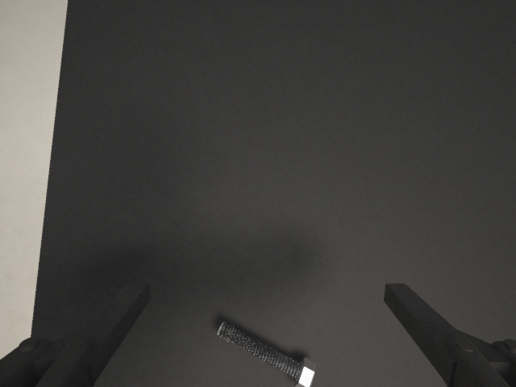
Please say whether pixel (361, 386) lies to the right of the robot's hand. Yes
left/right + up/down from the gripper axis to the bolt
(in meters) A rough figure will do. Right: 0.00 m and down: 0.07 m
I need to point straight at pixel (477, 74). How much left/right, how much up/down? (in meters) A rough figure will do. Right: 0.24 m and up: 0.14 m
